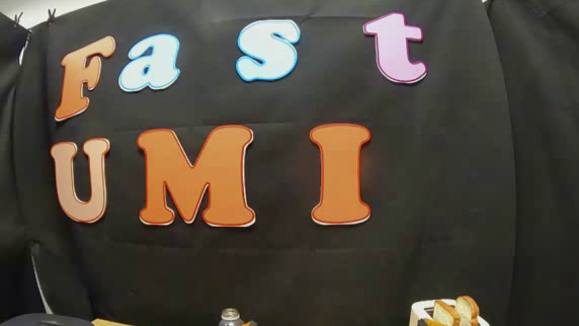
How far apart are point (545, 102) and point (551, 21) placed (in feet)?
1.078

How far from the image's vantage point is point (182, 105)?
93.5 centimetres

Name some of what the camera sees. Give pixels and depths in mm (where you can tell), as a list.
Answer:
- small bottle (230,319): 614 mm
- white toaster (448,318)

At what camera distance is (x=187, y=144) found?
91.6 centimetres

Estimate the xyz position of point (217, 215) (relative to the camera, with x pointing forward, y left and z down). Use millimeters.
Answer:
(893, 208, 164)

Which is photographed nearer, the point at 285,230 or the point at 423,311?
the point at 423,311

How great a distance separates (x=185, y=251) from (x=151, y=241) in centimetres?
11.9

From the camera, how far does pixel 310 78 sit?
927mm

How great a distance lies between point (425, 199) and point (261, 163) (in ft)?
1.614

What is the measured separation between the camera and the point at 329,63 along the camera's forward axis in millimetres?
930

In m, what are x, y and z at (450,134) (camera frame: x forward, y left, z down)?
(0.892, -0.486, -0.106)

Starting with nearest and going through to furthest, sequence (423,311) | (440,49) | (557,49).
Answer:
(423,311), (557,49), (440,49)

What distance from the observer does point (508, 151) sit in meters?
0.871

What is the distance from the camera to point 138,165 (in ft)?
3.019

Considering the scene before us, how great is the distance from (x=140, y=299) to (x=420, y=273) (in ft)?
2.963

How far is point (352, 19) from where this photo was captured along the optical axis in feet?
3.106

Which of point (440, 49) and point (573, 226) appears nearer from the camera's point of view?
point (573, 226)

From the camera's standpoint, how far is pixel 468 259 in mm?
842
